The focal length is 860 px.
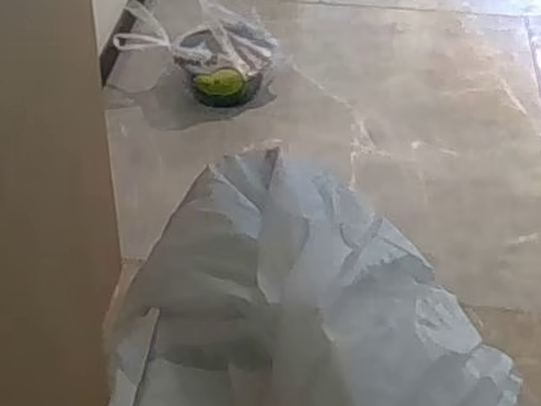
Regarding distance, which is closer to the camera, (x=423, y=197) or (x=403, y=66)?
(x=423, y=197)

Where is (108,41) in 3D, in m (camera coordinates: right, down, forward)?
(-0.299, -0.294, 1.547)

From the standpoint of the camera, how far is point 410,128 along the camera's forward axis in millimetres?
1437

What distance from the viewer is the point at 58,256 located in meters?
0.706

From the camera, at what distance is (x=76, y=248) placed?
75.8 centimetres

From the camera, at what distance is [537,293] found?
45.46 inches

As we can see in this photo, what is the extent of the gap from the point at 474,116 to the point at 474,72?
13.8cm

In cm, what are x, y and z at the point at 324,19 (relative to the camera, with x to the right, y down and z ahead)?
(10.2, -36.2, 172.3)

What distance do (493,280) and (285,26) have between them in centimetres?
73.7

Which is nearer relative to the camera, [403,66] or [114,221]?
[114,221]

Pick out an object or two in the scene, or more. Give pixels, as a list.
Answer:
- trash bag (339,396)

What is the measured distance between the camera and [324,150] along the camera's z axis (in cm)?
138.1

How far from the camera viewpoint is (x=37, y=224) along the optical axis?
64.6cm

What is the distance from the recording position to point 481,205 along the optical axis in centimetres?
129.1

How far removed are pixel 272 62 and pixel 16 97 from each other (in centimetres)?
90.4

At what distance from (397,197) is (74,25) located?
2.229 ft

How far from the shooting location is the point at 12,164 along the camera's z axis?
0.585 metres
